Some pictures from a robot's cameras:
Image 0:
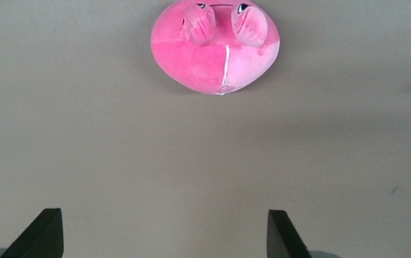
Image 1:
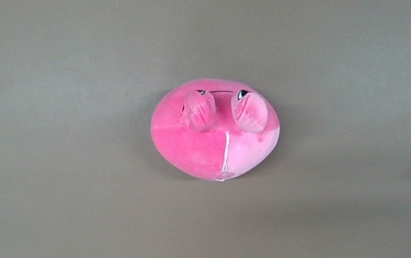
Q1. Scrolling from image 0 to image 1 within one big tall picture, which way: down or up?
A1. Up.

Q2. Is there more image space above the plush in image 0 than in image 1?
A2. No.

